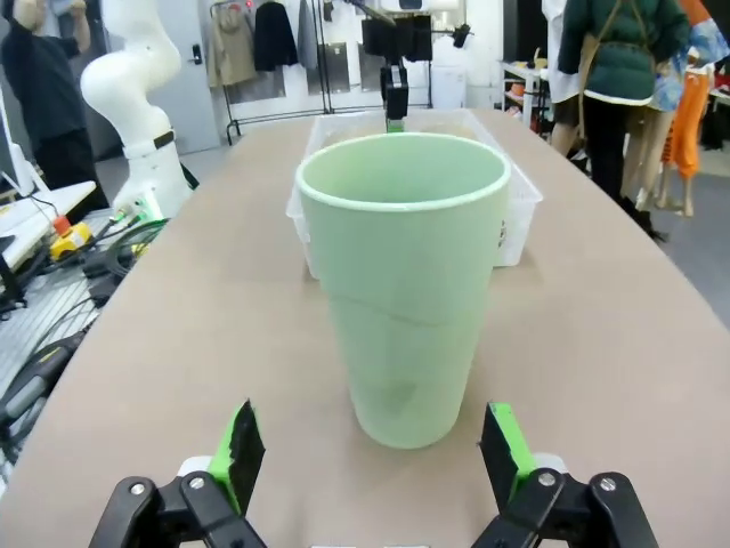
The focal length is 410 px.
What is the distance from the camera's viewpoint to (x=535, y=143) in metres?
0.659

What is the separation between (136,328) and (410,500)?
27.9 centimetres

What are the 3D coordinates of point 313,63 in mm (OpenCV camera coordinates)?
(-484, -2056, 3384)

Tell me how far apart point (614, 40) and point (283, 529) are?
1870mm

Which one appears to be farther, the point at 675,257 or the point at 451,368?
the point at 675,257

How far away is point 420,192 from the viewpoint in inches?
7.96

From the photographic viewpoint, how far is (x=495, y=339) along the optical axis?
0.973ft

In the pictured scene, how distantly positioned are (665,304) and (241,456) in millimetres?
366

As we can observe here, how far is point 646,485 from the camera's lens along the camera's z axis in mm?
185

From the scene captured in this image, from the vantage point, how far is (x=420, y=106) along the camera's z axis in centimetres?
362.1

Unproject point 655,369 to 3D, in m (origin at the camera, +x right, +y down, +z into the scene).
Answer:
(0.215, 0.060, 0.252)

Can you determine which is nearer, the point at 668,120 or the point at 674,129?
the point at 668,120

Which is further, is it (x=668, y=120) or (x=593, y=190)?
(x=668, y=120)

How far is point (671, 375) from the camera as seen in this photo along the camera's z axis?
0.245 meters

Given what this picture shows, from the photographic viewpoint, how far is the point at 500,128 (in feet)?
2.426

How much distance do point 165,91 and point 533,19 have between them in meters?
3.531

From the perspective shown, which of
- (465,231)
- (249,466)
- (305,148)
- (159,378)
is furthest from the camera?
(305,148)

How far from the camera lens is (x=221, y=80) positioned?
3334 millimetres

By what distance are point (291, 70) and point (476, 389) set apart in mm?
3973

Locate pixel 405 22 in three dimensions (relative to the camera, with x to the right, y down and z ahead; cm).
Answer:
(4.6, -31.1, 41.5)

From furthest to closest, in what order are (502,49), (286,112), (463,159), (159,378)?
(286,112)
(502,49)
(159,378)
(463,159)

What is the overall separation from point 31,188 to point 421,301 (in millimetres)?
1029

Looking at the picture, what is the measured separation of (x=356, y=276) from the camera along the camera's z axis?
0.153 m
